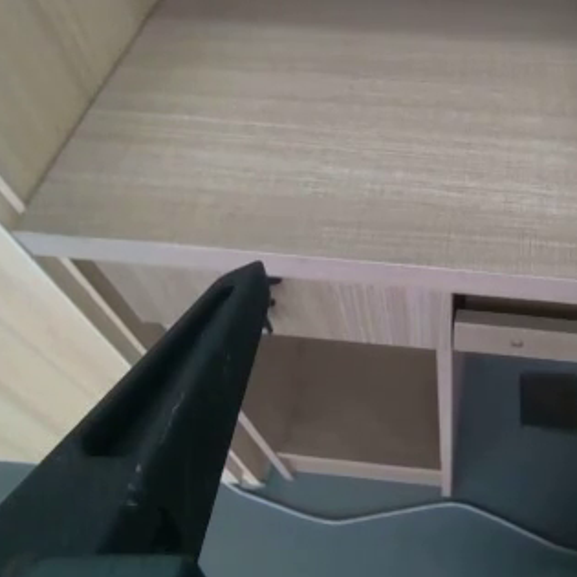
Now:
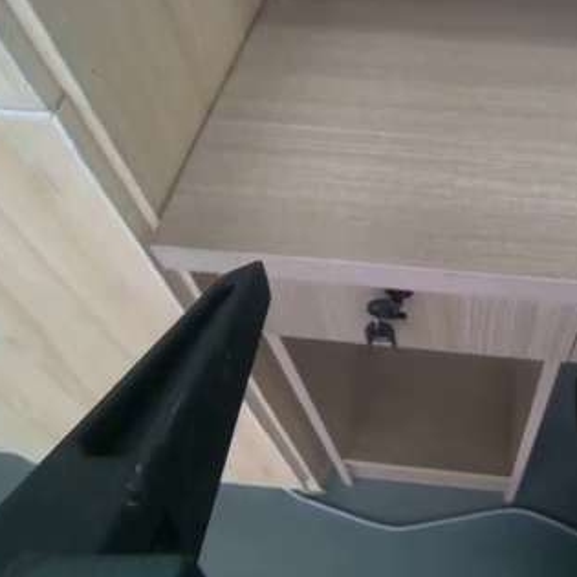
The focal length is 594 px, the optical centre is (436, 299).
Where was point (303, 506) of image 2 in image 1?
[244, 501]
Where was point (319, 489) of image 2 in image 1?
[258, 484]
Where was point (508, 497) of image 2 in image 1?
[445, 491]
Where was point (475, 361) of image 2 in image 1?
[413, 356]
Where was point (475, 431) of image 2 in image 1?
[409, 425]
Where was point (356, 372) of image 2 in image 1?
[292, 367]
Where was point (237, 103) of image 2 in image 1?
[119, 94]
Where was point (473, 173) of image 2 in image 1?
[340, 161]
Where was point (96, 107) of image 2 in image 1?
out of view
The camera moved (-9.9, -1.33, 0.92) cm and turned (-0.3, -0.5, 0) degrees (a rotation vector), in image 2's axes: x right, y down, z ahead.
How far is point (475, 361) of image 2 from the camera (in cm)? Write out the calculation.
Same point in image 1: (413, 356)
Lens distortion: small
With the camera's turn undone = (413, 356) rotated by (0.3, 0.5, 0) degrees = (418, 353)
Parallax in x = 418 - 475 = -57 px
Pixels from centre = 418 - 436 = -18 px
Depth = (focal length · move right - pixels from centre · move ahead) / parallax = (594 · (-9.9) - (-18) · 0.92) / (-57) = (-5880.6 - (-16.56)) / (-57) = -5864.04 / (-57) = 102.9 cm
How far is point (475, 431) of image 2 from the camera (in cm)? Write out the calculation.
Same point in image 1: (409, 425)
Lens distortion: small
With the camera's turn undone = (409, 425) rotated by (0.3, 0.5, 0) degrees = (414, 422)
Parallax in x = 414 - 475 = -61 px
Pixels from centre = 414 - 436 = -22 px
Depth = (focal length · move right - pixels from centre · move ahead) / parallax = (594 · (-9.9) - (-22) · 0.92) / (-61) = (-5880.6 - (-20.24)) / (-61) = -5860.36 / (-61) = 96.1 cm
